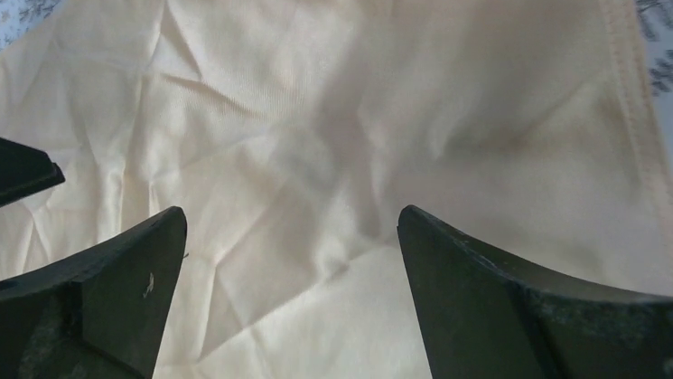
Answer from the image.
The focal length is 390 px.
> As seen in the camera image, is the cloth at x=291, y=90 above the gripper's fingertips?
yes
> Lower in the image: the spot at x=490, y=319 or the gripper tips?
the spot at x=490, y=319
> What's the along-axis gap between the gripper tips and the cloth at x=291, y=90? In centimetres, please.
about 7.9 cm
